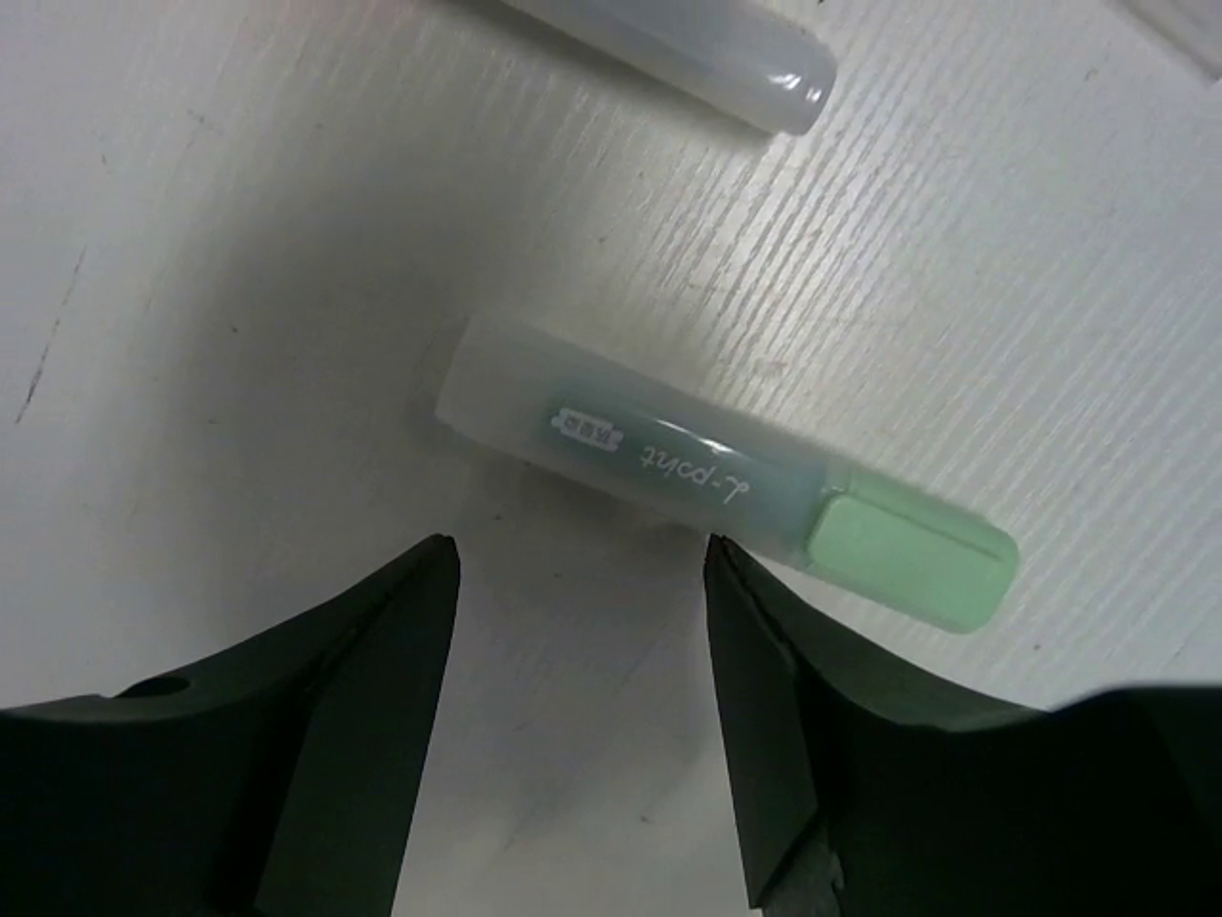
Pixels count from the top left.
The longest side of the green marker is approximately 117 millimeters.
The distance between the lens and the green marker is 139 millimeters.
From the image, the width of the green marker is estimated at 24 millimeters.
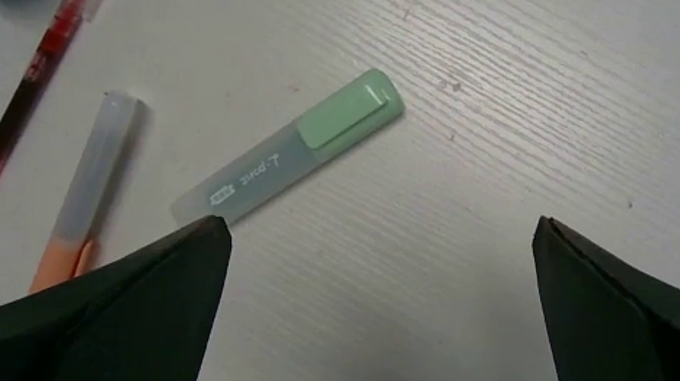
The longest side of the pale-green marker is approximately 116 millimeters.
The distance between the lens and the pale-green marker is 250 millimeters.
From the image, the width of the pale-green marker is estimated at 23 millimeters.
